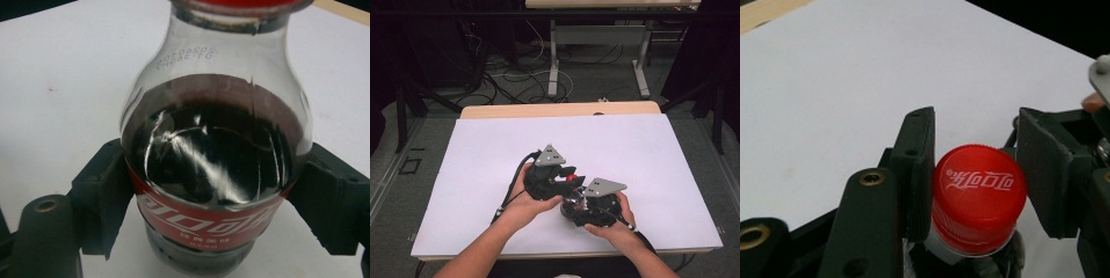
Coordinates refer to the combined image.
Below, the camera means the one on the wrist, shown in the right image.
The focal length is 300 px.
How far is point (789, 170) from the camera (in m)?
0.285
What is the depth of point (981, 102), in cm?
37.3
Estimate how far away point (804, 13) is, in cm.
43.2
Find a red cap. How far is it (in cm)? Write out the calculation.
Location: (978, 196)
Endpoints: (976, 256), (982, 145)
Size in pixels = √((982 - 976)² + (256 - 145)²) = 111 px
Physical size ≈ 4.3 cm
Depth = focal length · physical size / size in pixels = 300 · 4.3 / 111 = 11.6 cm
